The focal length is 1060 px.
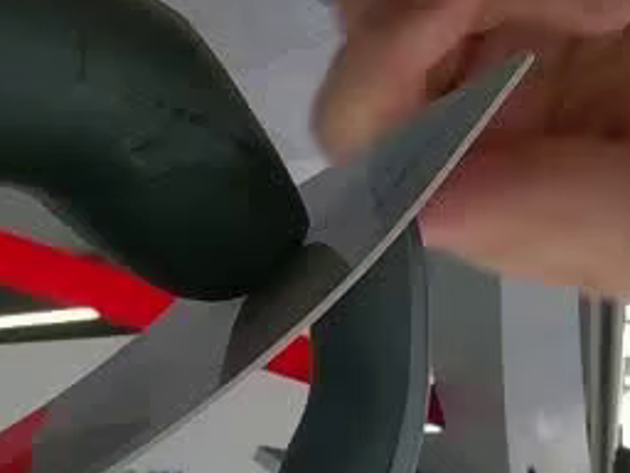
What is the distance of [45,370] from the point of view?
3.940m

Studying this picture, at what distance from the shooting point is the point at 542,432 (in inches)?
47.84

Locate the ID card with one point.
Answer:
(232,328)

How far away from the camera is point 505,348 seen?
118.8 cm

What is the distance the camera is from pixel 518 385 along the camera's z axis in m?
1.192

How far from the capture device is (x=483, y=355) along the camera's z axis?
47.08 inches
